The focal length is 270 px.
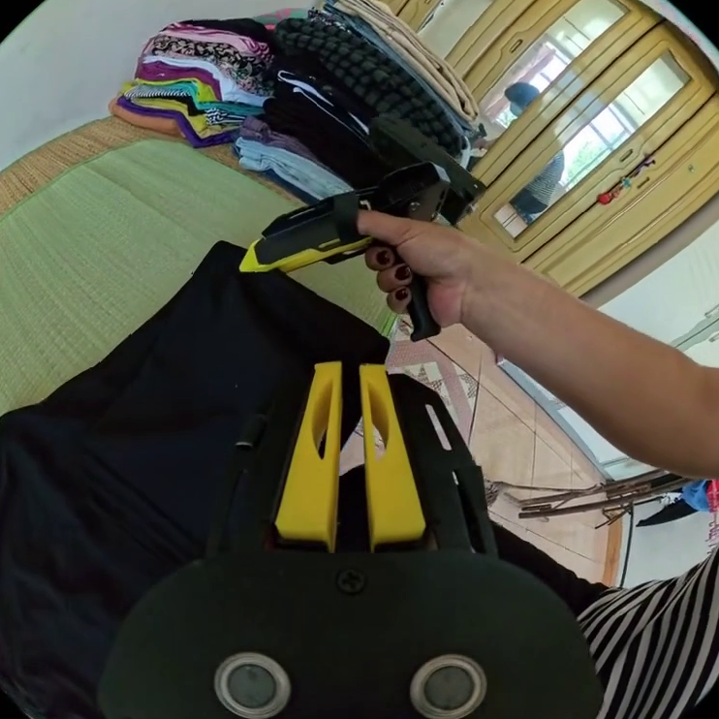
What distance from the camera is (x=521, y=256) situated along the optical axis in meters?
1.484

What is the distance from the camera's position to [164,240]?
408mm

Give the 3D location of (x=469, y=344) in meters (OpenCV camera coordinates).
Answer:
(0.814, -0.118, 1.927)

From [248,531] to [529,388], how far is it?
8.170 feet

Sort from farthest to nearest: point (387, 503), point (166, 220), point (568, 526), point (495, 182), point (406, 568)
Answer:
point (568, 526), point (495, 182), point (166, 220), point (387, 503), point (406, 568)

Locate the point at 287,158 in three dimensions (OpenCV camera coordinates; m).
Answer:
(-0.174, -0.502, 0.560)

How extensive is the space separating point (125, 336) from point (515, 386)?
7.968 feet

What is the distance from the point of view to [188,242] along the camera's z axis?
0.431 meters

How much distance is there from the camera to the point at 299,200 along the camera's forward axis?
2.084 feet

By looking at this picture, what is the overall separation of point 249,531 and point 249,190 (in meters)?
0.731

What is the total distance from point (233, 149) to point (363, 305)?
0.646m

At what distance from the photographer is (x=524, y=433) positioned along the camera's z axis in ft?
6.141

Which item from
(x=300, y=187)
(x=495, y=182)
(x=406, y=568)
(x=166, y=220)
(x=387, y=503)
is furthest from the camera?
(x=495, y=182)

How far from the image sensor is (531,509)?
140.8cm

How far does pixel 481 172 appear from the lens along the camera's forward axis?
1.250 meters

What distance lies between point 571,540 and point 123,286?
321.5cm

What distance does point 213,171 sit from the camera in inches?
21.52

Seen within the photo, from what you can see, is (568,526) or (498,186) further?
(568,526)

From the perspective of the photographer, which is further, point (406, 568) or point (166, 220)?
point (166, 220)

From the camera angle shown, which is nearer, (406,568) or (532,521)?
(406,568)

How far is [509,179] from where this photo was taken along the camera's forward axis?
1.218 metres

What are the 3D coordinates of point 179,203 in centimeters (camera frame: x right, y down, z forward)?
(-38.5, -34.7, 45.9)
